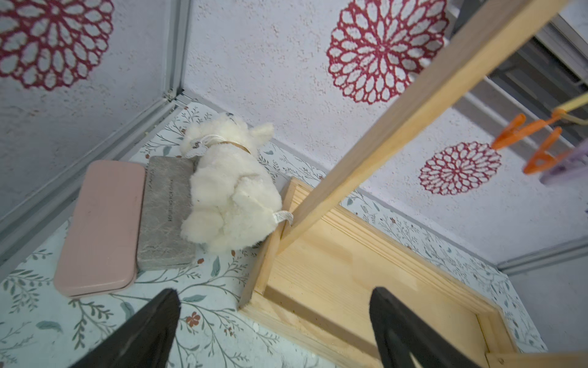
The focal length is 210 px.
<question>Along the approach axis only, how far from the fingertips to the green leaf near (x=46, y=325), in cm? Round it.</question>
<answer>6 centimetres or so.</answer>
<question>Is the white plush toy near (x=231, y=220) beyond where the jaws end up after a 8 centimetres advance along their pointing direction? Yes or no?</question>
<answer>Yes.</answer>
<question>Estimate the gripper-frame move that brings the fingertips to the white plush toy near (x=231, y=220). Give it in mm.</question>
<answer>It's 63 millimetres left, 75 millimetres down and 157 millimetres forward in the gripper's frame.</answer>
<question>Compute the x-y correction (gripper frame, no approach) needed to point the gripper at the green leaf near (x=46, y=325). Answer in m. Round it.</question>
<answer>The sideways and vertical offset from the gripper's axis to the green leaf near (x=46, y=325) is 0.23 metres left and 0.12 metres down.</answer>
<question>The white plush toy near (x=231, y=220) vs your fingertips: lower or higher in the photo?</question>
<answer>The white plush toy near (x=231, y=220) is higher in the photo.</answer>
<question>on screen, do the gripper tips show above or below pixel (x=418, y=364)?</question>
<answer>The gripper tips appear above pixel (x=418, y=364) in the shot.</answer>
